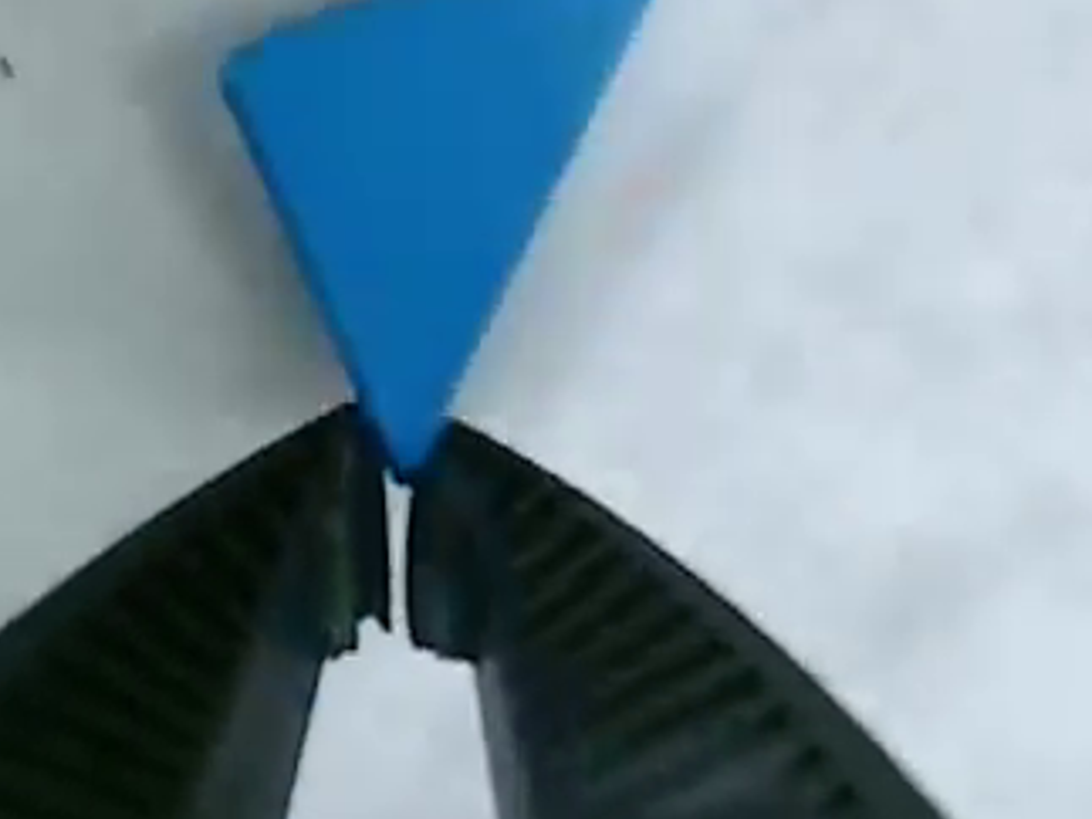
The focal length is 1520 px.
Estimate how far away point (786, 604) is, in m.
0.132
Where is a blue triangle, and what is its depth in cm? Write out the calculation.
Pixel: (447, 120)
Edge pixels: (247, 42), (554, 192)
Size in the image = √((554 - 247)² + (192 - 42)²) = 342 px
True size ≈ 2.5 cm
Depth = focal length · true size / size in the image = 1520 · 2.5 / 342 = 11.1 cm
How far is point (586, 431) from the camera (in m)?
0.126
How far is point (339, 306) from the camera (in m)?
0.115
